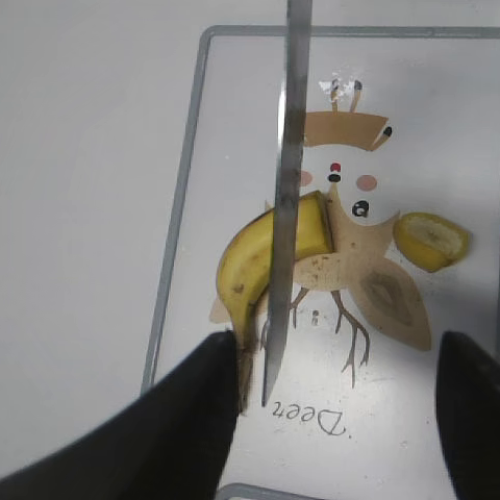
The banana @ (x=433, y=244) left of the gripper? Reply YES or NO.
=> NO.
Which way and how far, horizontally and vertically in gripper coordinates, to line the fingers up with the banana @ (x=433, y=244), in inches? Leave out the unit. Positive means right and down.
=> [2.3, 1.4]
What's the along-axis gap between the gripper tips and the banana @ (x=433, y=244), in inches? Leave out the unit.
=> 6.8
